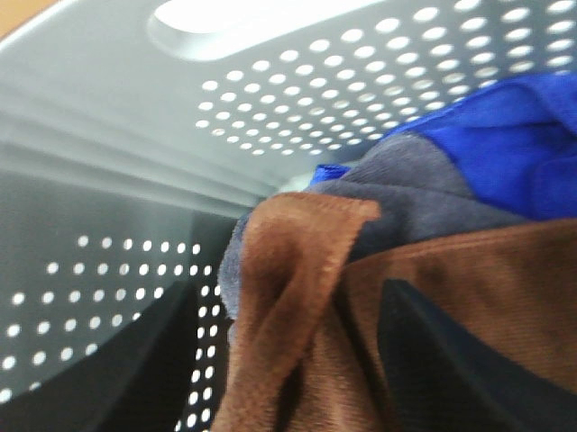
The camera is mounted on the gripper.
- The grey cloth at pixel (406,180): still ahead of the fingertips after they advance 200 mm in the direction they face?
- Nope.
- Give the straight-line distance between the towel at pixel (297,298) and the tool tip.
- 9 mm.
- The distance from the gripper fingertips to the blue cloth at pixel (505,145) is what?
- 104 mm.
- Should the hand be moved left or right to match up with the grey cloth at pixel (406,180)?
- Right.
